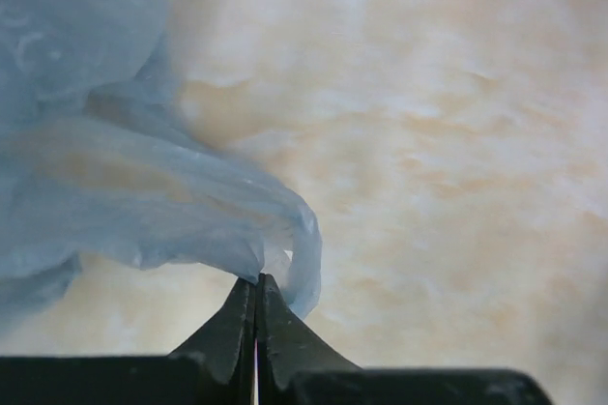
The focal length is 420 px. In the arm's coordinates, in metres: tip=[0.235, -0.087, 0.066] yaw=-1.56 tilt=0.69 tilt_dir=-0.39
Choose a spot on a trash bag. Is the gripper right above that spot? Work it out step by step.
Trash bag: pixel (23, 162)
Where the gripper would land: (221, 239)
Gap right in the picture ≈ -0.081 m
Gap up in the picture ≈ 0.039 m
Picture right, in the arm's axes = (cos(yaw), sin(yaw)) = (cos(-1.56), sin(-1.56)) = (0.011, -1.000)
Picture up, in the arm's axes = (-sin(yaw), cos(yaw)) = (1.000, 0.011)
Move = gap right × picture right + gap up × picture up = -0.081 × (0.011, -1.000) + 0.039 × (1.000, 0.011) = (0.038, 0.081) m
Goal = tip + move = (0.235, -0.087) + (0.038, 0.081) = (0.273, -0.006) m
Length of the move = √(0.038² + 0.081²) = 0.089 m
Lined up (within 0.02 m)? 0.089 ≥ 0.02, so no
